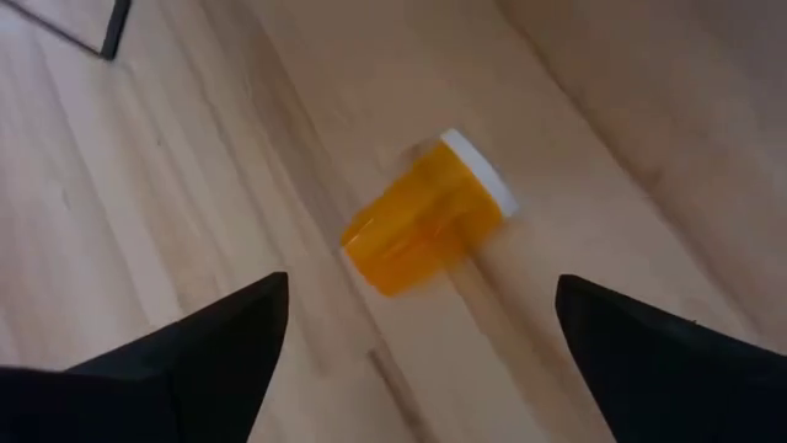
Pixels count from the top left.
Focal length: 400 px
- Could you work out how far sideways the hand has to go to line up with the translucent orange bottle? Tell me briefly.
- 9 mm right or so.
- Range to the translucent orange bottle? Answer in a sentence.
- That's 160 mm.
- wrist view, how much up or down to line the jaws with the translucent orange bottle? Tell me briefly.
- 7 mm up.
